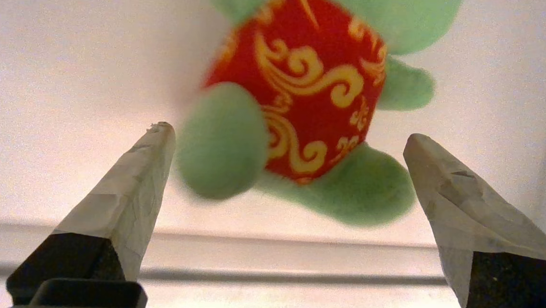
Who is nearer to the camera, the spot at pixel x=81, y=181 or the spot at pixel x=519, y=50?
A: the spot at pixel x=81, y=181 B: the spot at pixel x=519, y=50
A: the spot at pixel x=81, y=181
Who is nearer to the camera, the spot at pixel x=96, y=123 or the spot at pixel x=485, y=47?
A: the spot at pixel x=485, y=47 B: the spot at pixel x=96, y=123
B: the spot at pixel x=96, y=123
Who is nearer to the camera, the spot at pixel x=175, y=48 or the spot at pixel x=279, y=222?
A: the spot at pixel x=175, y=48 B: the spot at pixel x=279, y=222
A: the spot at pixel x=175, y=48
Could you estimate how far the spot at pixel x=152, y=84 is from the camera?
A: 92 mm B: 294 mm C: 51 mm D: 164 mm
D: 164 mm
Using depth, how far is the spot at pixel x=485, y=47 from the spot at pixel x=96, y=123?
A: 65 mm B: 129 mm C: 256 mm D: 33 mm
C: 256 mm
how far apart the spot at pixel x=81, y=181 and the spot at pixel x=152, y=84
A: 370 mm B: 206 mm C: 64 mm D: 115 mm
C: 64 mm
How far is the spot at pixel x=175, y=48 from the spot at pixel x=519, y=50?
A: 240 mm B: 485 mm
A: 240 mm
